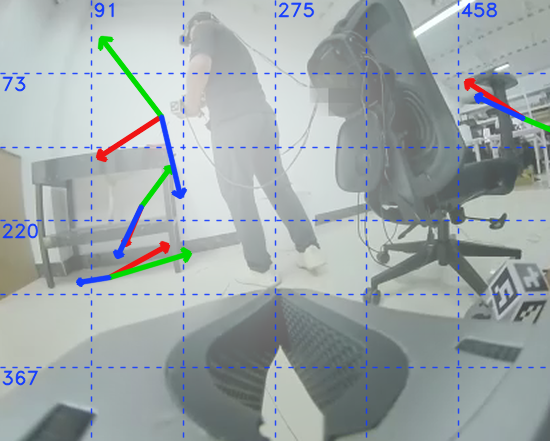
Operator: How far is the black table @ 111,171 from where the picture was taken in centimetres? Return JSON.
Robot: {"result_cm": 101.5}
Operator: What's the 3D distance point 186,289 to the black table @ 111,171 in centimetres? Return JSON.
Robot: {"result_cm": 84.3}
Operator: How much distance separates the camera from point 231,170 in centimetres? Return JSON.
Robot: {"result_cm": 85.4}
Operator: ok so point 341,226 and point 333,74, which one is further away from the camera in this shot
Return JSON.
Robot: {"result": "point 341,226"}
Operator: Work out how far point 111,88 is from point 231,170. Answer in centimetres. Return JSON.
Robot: {"result_cm": 162.7}
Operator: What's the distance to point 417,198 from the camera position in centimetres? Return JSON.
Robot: {"result_cm": 47.6}
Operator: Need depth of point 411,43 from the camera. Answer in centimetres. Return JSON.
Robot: {"result_cm": 35.3}
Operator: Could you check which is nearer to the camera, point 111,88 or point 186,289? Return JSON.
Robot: {"result": "point 186,289"}
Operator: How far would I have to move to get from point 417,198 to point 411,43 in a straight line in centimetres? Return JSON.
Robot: {"result_cm": 43.1}
